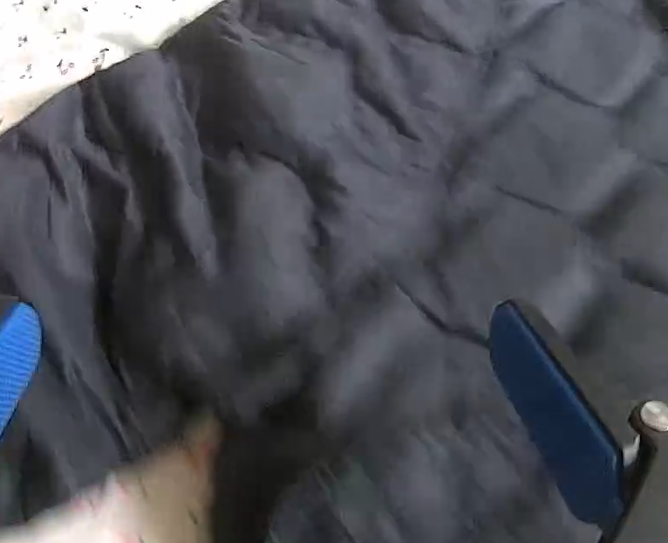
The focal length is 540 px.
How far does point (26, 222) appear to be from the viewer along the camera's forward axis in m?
0.20

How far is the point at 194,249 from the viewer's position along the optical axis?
20.5 centimetres

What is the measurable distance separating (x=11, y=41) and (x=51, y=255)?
0.20 meters

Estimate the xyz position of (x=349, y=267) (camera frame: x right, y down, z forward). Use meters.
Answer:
(0.006, -0.001, 0.202)

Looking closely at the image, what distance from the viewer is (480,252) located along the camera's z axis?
0.20 m

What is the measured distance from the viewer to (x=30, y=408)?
18.8 centimetres

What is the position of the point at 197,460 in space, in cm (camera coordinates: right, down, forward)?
(-5.3, 8.0, 20.9)

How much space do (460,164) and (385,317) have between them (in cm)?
7.7

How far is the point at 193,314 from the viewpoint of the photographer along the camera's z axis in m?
0.20

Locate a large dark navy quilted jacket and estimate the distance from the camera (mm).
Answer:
(459, 162), 225 mm

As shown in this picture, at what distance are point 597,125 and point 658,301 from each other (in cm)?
8.8

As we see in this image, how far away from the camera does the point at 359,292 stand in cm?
19.9

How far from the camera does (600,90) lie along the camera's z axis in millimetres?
233

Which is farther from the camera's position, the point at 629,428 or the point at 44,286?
the point at 44,286

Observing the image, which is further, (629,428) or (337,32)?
(337,32)

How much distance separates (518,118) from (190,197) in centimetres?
15.0

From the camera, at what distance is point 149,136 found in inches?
8.79

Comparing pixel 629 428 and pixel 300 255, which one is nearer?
pixel 629 428
